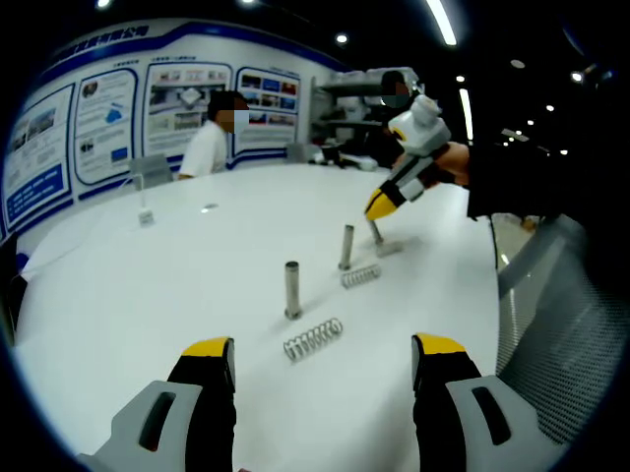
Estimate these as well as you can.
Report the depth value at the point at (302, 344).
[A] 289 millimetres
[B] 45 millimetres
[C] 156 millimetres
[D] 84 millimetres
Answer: [C]
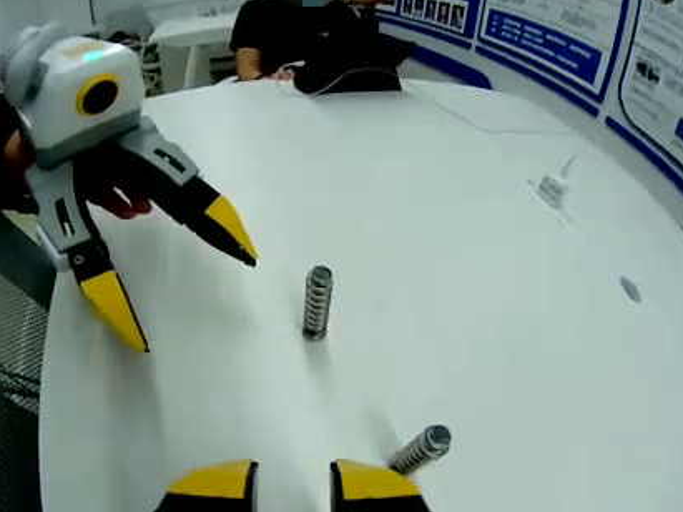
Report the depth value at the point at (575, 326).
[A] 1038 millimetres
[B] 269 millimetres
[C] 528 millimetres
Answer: [B]
